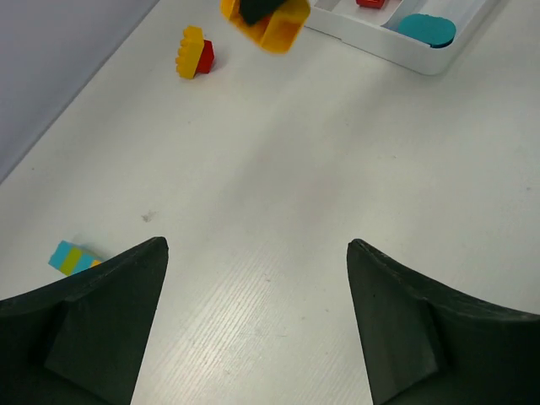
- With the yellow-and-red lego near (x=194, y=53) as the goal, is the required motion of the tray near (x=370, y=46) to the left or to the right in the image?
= left
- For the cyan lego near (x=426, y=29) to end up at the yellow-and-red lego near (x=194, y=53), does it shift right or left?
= left
